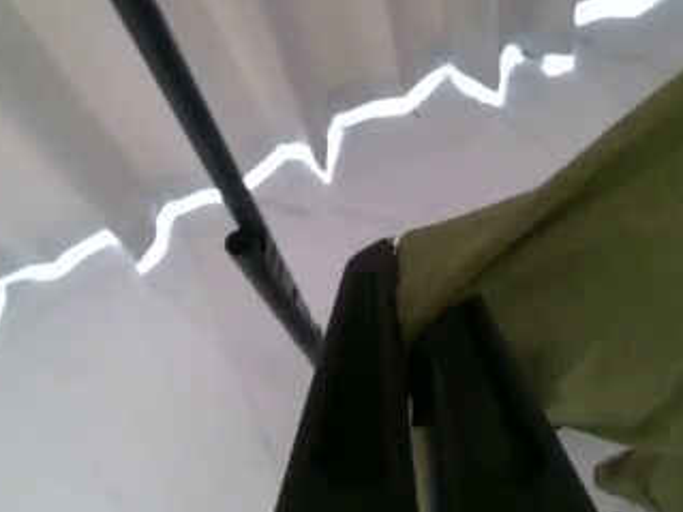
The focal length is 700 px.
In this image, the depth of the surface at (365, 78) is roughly 1.4 meters.
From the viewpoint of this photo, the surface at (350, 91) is 1.4 meters away.
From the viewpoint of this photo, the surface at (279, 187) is 1.5 meters away.
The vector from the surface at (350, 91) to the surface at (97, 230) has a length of 0.6 meters.
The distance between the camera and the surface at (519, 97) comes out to 1.5 meters.
